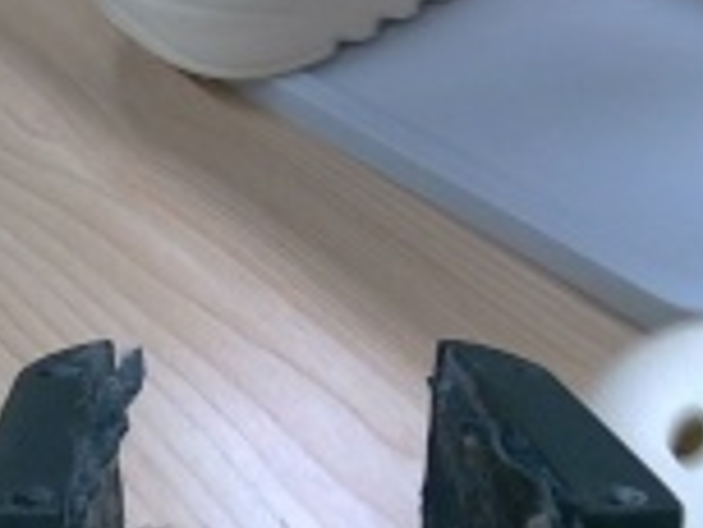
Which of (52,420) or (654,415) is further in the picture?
(654,415)

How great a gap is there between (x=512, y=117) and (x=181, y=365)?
11.7cm

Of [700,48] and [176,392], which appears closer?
[176,392]

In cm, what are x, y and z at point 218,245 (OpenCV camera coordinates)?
(-3.8, -0.5, 28.1)

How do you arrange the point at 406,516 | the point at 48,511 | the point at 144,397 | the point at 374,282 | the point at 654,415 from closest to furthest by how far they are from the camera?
the point at 48,511 < the point at 654,415 < the point at 406,516 < the point at 144,397 < the point at 374,282

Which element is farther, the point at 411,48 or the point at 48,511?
the point at 411,48

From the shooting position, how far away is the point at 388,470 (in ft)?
0.769

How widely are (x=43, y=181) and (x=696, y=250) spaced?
18.3 cm

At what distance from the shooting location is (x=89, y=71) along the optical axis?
1.088 ft

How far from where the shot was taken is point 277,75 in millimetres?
310

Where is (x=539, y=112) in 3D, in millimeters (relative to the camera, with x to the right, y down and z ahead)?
(51, -41, 296)

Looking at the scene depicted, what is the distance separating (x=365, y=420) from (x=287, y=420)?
19mm

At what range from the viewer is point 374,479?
0.764 ft

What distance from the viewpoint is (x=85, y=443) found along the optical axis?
81 mm

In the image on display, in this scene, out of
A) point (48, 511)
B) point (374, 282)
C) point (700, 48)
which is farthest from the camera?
point (700, 48)

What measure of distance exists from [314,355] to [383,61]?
0.104m

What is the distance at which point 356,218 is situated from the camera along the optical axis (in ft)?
0.936

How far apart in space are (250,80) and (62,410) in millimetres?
239

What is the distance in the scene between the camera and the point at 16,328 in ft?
0.869

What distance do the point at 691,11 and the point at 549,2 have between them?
40 millimetres

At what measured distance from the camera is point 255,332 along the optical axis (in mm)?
261

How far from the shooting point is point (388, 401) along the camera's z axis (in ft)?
0.809

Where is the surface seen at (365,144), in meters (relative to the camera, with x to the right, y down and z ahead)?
(0.003, -0.034, 0.297)
